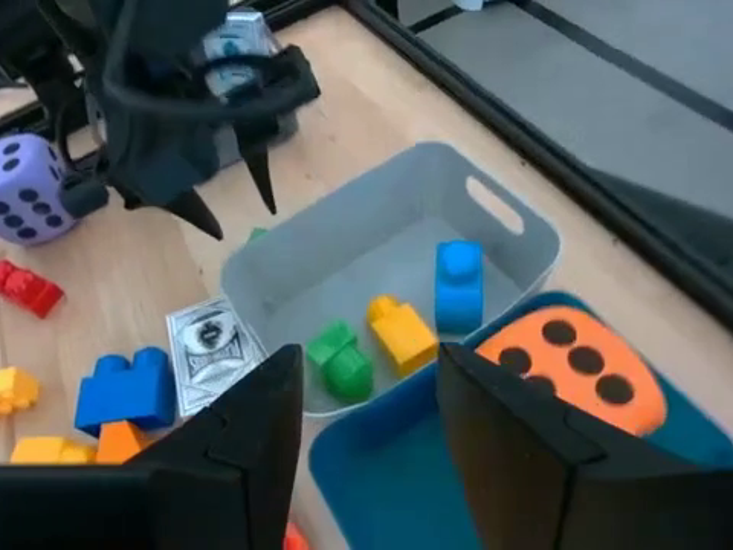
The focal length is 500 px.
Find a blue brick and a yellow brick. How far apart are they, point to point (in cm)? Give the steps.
Blue brick: pixel (129, 388), depth ≈ 35.8 cm
Yellow brick: pixel (406, 338), depth ≈ 33.1 cm
Gap across the image ≈ 20.1 cm
Depth gap = 35.8 - 33.1 = 2.7 cm
Distance = √(gap across the image² + depth gap²) = √(20.1² + 2.7²) = 20.3 cm
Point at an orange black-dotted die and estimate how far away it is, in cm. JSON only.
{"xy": [556, 346], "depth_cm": 26.1}
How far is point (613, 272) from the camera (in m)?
0.36
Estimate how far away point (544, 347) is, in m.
0.26
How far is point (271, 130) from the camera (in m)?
0.32
